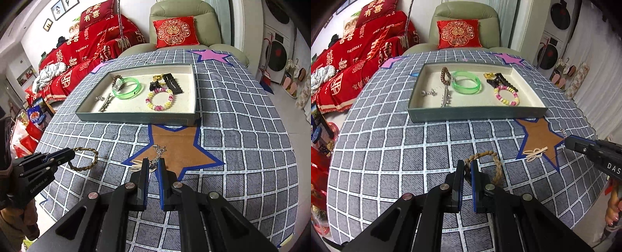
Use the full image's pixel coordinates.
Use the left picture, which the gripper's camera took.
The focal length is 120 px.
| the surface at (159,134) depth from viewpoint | 21.4 centimeters |
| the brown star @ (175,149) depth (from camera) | 19.2 centimeters |
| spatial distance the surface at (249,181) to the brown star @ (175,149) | 14.1 centimeters |
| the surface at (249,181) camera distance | 12.8 centimeters |
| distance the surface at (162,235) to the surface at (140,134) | 17.4 centimeters |
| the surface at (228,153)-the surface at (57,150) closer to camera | the surface at (228,153) |
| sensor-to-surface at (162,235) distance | 11.9 centimeters |
